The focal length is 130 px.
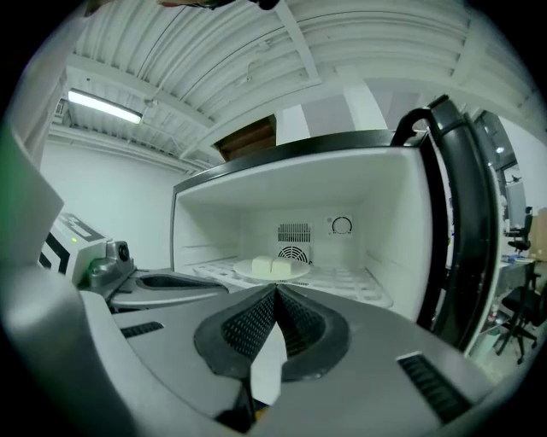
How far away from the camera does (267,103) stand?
5.175ft

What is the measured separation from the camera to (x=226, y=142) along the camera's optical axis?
2606 mm

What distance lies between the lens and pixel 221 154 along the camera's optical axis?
280.4cm

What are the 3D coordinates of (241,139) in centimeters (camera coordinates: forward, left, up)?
(250.2, 71.0, 177.4)

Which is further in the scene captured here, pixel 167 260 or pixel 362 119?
pixel 167 260

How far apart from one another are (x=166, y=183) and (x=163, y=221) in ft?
3.635

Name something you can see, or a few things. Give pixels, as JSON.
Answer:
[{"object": "round white plate", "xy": [295, 275]}]

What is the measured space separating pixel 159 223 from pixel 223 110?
130.77 inches

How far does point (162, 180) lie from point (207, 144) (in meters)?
1.900

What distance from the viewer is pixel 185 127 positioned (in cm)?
211.6

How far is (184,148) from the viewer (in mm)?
2778

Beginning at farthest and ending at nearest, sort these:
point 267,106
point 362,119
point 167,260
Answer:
point 167,260 > point 267,106 > point 362,119

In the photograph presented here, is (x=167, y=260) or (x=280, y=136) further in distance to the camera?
(x=167, y=260)

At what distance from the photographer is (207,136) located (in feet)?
7.277

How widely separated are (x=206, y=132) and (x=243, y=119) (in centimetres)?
83.3

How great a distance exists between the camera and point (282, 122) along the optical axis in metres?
1.716

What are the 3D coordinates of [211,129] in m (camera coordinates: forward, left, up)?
(2.032, 1.199, 1.759)

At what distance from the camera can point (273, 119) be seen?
2.019 metres
